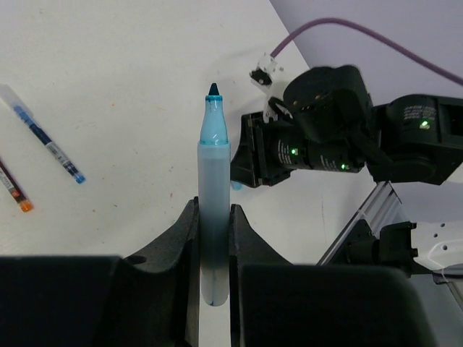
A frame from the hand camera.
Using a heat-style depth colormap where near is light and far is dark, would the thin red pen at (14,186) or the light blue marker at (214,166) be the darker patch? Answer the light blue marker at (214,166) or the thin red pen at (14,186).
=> the thin red pen
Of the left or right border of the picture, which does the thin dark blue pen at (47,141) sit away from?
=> right
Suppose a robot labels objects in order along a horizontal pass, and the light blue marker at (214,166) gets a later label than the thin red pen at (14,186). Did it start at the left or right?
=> left
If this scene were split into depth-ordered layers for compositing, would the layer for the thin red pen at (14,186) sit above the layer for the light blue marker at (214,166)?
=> no
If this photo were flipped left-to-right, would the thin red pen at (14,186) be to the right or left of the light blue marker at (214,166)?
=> right
